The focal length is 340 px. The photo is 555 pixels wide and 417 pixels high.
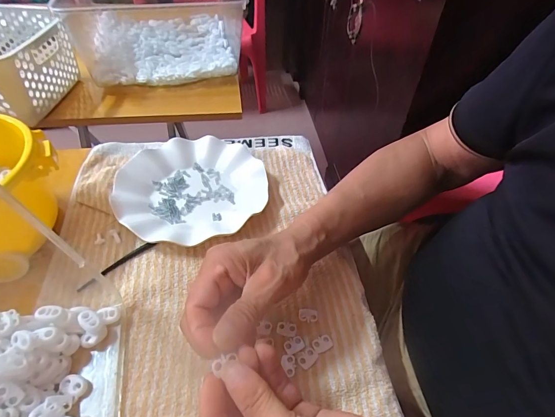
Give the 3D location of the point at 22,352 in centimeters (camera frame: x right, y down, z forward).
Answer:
(-19.4, 11.0, 25.8)

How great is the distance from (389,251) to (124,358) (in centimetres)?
33.0

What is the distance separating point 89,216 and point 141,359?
7.65 inches

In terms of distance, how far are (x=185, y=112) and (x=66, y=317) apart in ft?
1.289

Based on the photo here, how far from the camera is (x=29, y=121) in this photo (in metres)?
0.528

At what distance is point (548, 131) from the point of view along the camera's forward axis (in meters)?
0.236

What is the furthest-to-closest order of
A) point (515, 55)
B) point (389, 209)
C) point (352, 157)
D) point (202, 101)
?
point (352, 157)
point (202, 101)
point (389, 209)
point (515, 55)

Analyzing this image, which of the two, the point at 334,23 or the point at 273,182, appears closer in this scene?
the point at 273,182

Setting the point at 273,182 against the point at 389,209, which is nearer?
the point at 389,209

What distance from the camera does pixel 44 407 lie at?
251 mm

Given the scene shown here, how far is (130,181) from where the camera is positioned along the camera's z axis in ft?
1.391

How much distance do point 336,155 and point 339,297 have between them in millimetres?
972

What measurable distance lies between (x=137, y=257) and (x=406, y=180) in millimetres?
307

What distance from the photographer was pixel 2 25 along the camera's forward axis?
0.591 meters

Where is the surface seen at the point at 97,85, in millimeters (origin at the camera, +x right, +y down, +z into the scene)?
(-315, -215, 591)

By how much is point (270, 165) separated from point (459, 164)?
0.784 feet

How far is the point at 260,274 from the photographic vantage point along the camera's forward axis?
0.256m

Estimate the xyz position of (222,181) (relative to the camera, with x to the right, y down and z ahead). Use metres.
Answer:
(-0.073, -0.036, 0.449)

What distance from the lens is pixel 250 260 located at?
10.25 inches

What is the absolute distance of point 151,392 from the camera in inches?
10.96

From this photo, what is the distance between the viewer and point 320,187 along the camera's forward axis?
1.489 feet

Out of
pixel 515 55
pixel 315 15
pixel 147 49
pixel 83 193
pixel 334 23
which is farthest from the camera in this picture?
pixel 315 15
